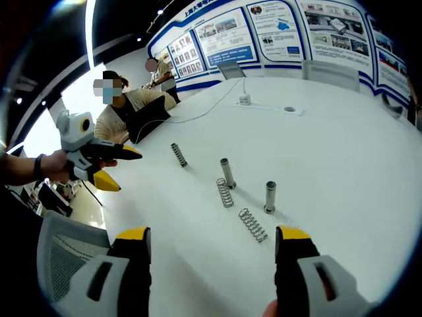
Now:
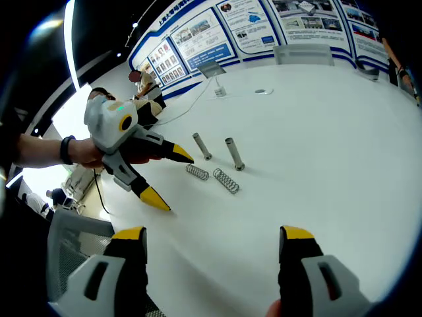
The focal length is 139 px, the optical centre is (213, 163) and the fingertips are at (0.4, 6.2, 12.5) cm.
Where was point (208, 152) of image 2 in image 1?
[232, 181]
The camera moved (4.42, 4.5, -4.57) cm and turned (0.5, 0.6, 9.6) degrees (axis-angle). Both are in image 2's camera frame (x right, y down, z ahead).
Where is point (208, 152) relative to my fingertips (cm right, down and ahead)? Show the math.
In image 1: (232, 181)
Lens distortion: small
Without the rotation = (232, 181) rotated by (-0.5, -0.6, -9.6) degrees = (233, 179)
Disparity in y = 179 - 152 = 27 px
Pixels from centre = 179 - 163 = 16 px
Depth = (focal length * move down - pixels from centre * move ahead) / disparity = (139 * 4.5 - 16 * (-4.57)) / 27 = (625.5 - (-73.12)) / 27 = 698.62 / 27 = 25.9 cm
Right of the camera ≈ -1.1 cm
Down from the camera ≈ -2.0 cm
Offset = (right, down, depth) - fingertips = (-1.1, -2.0, 25.9) - (0.4, 6.2, 12.5) = (-1.5, -8.2, 13.4) cm
If I closed now, would that point be between the fingertips? no
